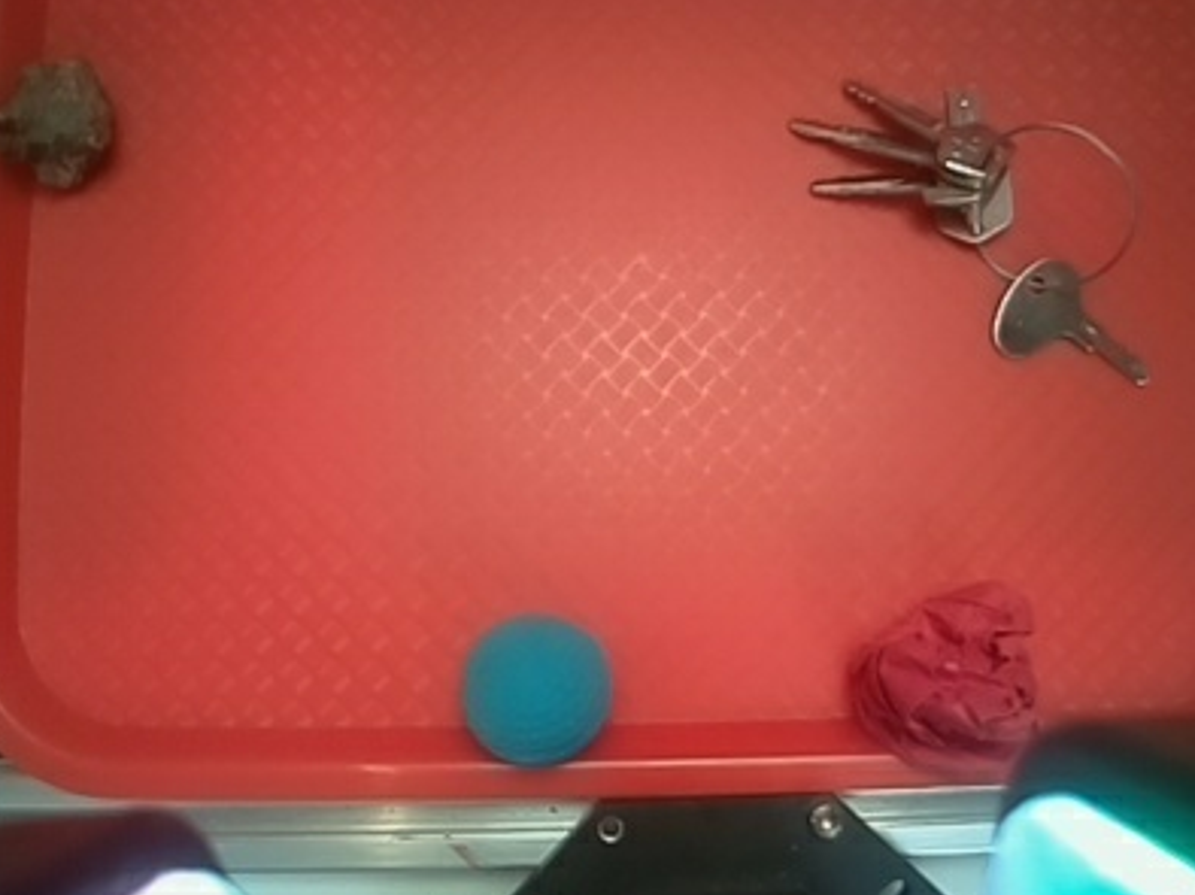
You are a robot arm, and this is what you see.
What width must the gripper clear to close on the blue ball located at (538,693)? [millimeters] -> Close to 40 mm.
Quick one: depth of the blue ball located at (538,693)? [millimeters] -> It's 270 mm away.
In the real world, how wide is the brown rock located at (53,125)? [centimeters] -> Just about 3.3 cm.
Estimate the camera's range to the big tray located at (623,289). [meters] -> The depth is 0.309 m.
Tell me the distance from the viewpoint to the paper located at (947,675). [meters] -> Roughly 0.277 m.
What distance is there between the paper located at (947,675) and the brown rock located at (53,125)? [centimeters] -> Just about 31.3 cm.
